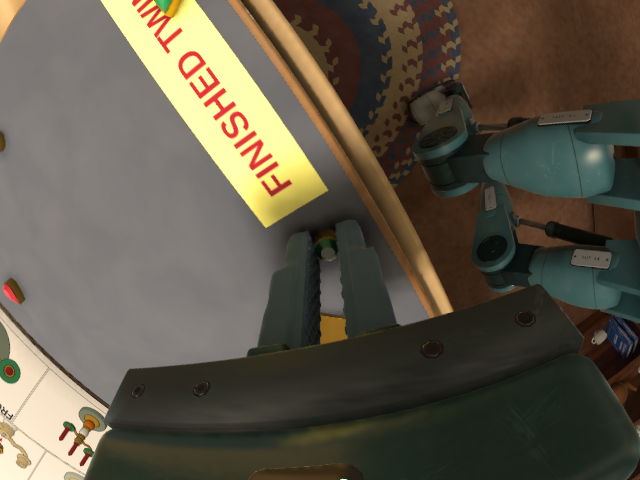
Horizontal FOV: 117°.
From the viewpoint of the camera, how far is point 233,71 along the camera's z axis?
11.7cm

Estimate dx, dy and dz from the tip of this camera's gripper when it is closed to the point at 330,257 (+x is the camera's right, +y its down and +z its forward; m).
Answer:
(0.001, 0.006, -0.006)

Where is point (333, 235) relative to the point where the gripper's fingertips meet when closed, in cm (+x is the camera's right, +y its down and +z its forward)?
(0.3, -0.4, -0.4)

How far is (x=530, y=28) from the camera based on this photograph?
0.725m

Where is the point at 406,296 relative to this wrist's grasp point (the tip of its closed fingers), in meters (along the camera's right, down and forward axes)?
(0.046, 0.030, 0.022)

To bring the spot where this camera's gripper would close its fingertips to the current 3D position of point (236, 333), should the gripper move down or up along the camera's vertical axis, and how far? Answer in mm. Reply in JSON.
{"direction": "down", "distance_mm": 57}

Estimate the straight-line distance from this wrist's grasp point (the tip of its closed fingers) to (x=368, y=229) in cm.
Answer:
2.2

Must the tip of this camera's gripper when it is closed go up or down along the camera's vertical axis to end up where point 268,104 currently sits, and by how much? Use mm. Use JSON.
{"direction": "up", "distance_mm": 60}

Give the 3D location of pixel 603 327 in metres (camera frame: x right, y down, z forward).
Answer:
(1.709, 0.527, 1.296)

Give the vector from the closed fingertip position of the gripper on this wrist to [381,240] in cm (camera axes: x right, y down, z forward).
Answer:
(2.8, -0.2, 0.5)

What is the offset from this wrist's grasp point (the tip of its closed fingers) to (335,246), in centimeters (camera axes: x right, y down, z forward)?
(0.4, 0.1, -0.7)

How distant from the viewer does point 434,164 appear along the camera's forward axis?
19.09 inches

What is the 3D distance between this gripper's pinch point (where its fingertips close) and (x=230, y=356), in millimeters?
111

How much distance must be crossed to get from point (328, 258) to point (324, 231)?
1.4cm

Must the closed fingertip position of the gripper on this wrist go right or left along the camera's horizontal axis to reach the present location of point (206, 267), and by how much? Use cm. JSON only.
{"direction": "left", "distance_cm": 6.6}

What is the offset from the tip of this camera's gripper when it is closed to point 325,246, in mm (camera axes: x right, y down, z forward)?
(-1, 1, -9)

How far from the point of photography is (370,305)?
0.296 feet

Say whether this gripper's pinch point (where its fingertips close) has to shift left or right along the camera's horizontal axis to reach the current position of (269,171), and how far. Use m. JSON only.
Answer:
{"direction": "left", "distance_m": 0.027}
